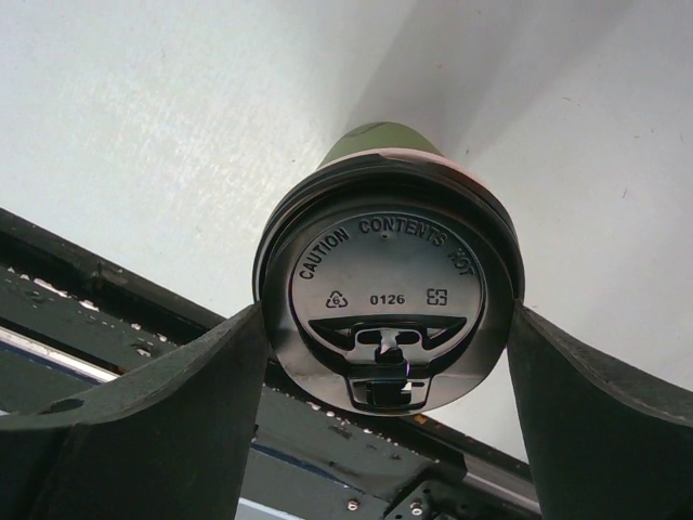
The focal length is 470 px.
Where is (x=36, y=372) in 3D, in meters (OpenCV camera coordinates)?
(-0.210, 0.076, 0.337)

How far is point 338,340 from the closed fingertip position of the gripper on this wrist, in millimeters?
19

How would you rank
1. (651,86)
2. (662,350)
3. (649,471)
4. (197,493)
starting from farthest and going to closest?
(662,350) → (651,86) → (197,493) → (649,471)

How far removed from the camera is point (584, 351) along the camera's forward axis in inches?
3.89

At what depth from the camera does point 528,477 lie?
39.3cm

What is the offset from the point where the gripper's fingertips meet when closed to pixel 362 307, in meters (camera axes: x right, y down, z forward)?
(-0.008, -0.002, 0.001)

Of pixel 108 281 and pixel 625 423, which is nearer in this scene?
pixel 625 423

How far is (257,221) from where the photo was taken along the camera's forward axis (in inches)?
11.11

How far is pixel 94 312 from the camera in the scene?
0.315m

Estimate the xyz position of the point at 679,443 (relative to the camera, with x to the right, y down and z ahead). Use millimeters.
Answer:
(43, 24, 56)

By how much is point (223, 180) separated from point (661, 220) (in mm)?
264

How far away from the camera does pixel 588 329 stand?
310 mm

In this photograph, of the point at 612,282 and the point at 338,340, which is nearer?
the point at 338,340

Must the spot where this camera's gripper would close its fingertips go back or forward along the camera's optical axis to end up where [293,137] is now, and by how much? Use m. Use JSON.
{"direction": "forward", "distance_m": 0.108}

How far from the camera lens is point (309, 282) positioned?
0.146m

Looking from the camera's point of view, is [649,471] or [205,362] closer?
[649,471]

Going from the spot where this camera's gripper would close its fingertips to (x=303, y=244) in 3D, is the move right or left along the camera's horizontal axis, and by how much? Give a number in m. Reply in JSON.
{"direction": "left", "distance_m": 0.026}

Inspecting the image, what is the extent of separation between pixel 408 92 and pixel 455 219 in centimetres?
13.5

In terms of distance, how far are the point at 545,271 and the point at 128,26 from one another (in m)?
0.268

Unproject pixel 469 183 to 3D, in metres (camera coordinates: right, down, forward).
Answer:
(0.037, -0.023, 0.138)

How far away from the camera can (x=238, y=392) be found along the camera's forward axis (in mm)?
118

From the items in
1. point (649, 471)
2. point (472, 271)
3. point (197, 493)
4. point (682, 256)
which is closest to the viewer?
point (649, 471)

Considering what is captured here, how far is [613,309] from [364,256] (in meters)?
0.241

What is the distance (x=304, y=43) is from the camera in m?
0.235

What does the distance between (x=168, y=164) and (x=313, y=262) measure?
0.529 ft

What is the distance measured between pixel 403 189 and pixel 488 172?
0.470ft

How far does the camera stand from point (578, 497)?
0.088 m
